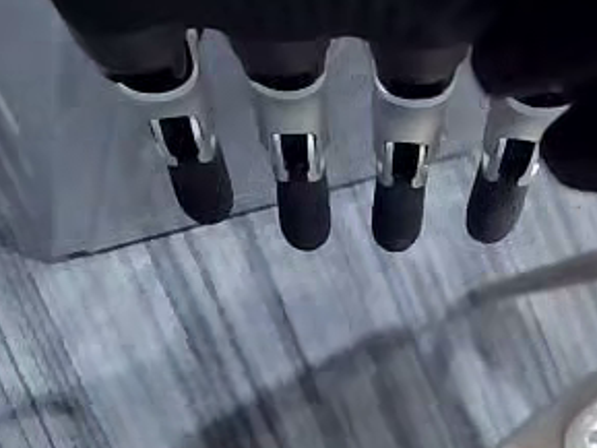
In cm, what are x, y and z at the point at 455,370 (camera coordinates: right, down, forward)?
(16.9, 15.8, 65.2)

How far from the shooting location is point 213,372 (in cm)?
58.1

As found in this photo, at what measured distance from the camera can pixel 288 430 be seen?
581 millimetres

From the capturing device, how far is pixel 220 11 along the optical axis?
0.288 feet

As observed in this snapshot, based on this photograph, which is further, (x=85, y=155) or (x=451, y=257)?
(x=451, y=257)

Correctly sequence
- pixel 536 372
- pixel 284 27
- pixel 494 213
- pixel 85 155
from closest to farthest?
pixel 284 27, pixel 494 213, pixel 85 155, pixel 536 372

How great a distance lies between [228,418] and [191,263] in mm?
146

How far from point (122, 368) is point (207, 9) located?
0.517 metres

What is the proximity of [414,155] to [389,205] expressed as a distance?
2.0cm

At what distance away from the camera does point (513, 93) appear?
7.6 cm

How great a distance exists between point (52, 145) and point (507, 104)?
34.5 centimetres

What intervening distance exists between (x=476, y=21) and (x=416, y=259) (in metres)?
0.622

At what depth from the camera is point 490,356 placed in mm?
670

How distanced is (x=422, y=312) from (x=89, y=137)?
0.381m

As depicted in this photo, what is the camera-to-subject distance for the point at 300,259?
63.8 cm

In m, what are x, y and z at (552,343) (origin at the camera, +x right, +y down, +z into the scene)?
(0.303, 0.140, 0.700)

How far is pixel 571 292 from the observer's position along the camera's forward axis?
2.401ft

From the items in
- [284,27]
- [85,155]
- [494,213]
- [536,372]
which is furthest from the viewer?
[536,372]

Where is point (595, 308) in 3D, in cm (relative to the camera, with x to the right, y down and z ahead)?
(37.5, 10.3, 73.5)

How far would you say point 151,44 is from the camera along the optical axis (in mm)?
103

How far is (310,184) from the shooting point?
0.165m
